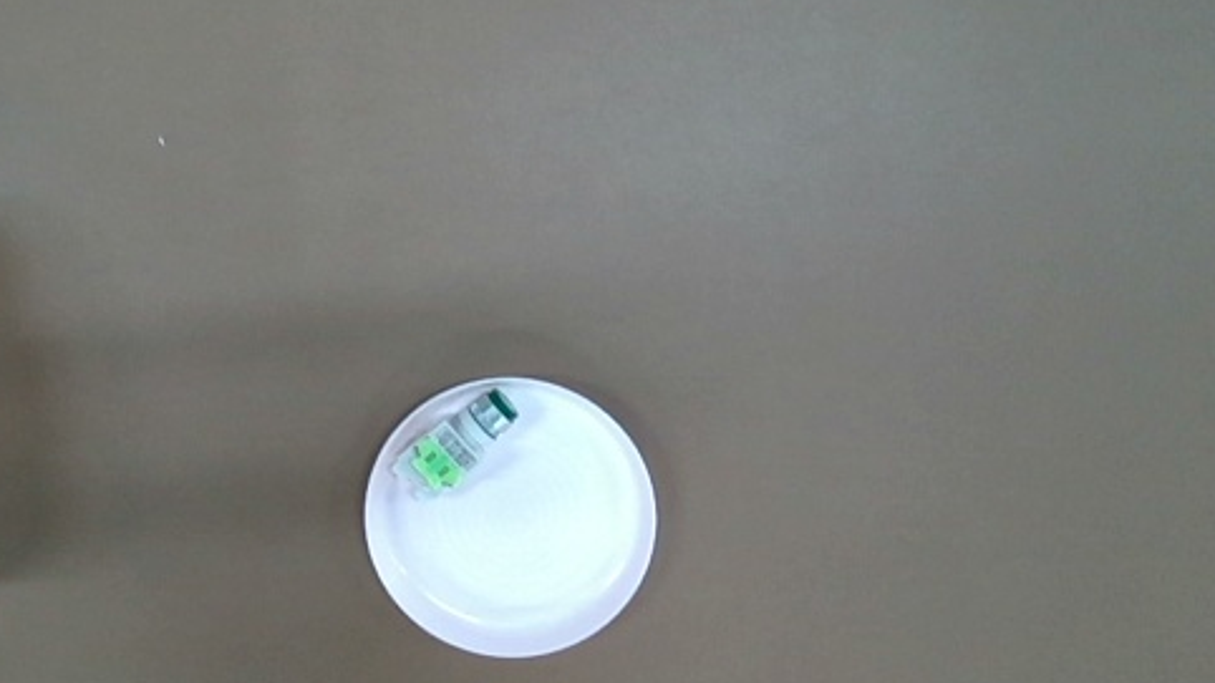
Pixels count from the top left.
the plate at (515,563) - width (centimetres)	18.3
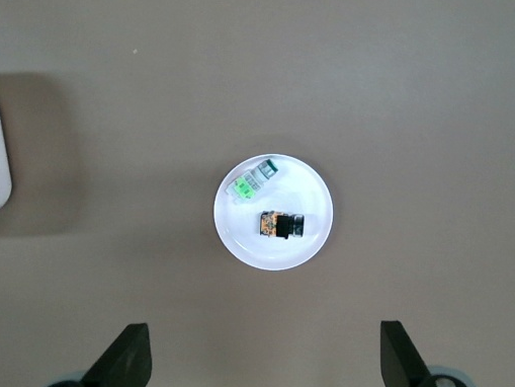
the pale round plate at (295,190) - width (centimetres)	18.4
